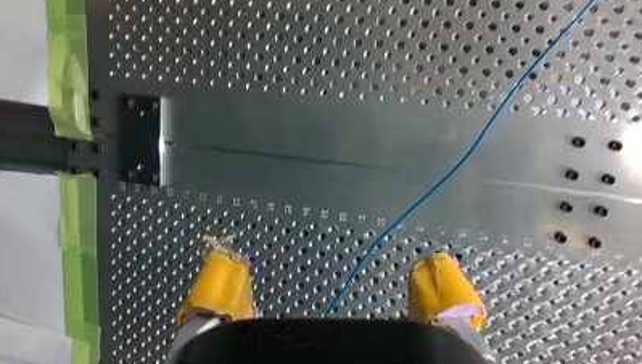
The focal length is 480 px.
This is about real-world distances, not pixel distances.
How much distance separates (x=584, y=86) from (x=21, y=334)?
2.363 feet

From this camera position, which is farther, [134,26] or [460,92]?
[134,26]

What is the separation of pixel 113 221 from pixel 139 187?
5.6cm

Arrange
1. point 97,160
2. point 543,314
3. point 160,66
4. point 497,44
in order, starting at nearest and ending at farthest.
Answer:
point 497,44 → point 543,314 → point 160,66 → point 97,160

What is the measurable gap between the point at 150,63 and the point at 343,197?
0.251 m

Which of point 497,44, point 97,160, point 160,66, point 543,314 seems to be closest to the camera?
point 497,44

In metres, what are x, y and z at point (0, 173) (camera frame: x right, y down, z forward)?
(-0.394, -0.011, 0.601)

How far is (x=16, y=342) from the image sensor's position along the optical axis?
2.114ft

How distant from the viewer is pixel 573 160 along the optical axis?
440 millimetres

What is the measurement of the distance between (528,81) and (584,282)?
0.641 ft

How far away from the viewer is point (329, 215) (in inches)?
19.87

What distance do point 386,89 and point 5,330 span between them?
59.2cm

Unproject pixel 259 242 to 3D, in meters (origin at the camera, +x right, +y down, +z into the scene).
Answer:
(-0.067, 0.066, 0.529)

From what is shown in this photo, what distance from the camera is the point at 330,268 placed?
51.4cm

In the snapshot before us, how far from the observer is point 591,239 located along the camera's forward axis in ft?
1.463

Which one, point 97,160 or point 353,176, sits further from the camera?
point 97,160

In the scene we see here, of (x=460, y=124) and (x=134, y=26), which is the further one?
(x=134, y=26)

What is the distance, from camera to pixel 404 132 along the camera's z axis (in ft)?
1.549

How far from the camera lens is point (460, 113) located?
45.7 cm

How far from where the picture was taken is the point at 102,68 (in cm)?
54.0

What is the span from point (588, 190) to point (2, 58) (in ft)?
2.109

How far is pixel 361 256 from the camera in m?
0.504

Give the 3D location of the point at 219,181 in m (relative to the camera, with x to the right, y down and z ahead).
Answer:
(-0.111, -0.001, 0.529)
